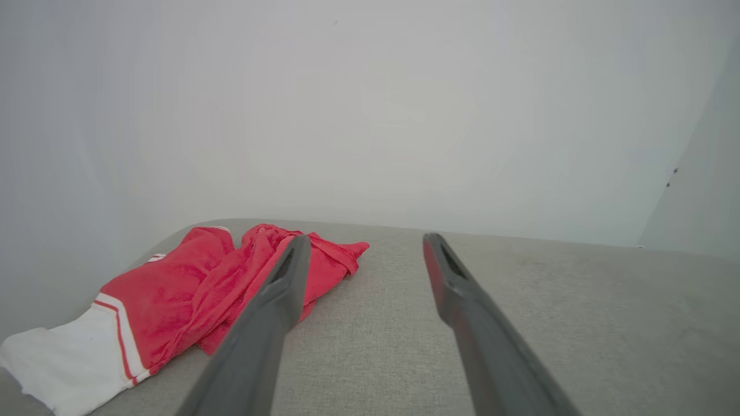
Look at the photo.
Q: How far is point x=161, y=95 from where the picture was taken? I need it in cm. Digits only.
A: 52.7
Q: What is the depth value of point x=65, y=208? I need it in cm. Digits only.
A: 55.5
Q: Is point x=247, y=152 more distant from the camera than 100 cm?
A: no
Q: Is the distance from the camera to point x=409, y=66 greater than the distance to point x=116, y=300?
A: yes
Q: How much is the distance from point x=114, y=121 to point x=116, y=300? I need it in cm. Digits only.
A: 46.1
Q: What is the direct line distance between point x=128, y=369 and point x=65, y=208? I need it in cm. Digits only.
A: 55.1
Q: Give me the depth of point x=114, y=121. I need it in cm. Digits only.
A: 54.5
